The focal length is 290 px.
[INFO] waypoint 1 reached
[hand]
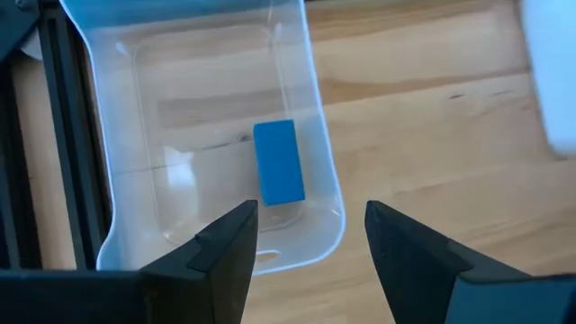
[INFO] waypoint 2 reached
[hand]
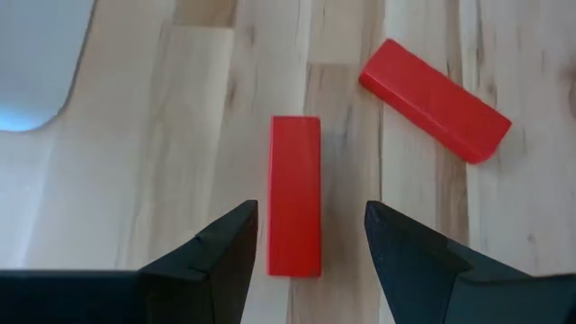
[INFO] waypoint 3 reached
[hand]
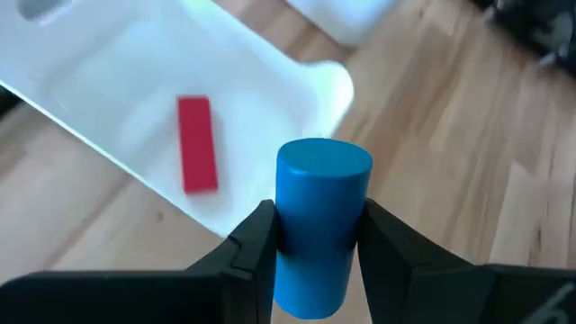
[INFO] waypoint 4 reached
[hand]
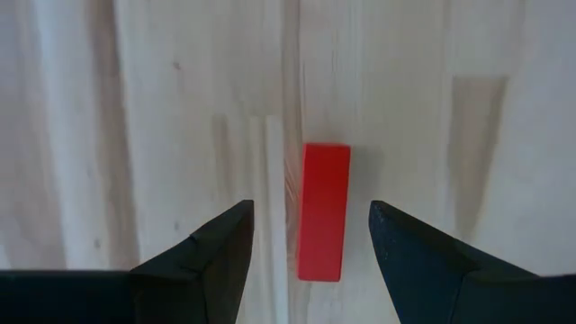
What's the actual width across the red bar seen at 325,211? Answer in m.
Roughly 0.022m
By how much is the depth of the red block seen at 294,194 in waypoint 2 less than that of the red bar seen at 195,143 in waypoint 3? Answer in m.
0.086m
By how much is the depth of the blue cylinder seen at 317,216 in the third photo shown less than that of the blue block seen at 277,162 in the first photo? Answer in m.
0.127m
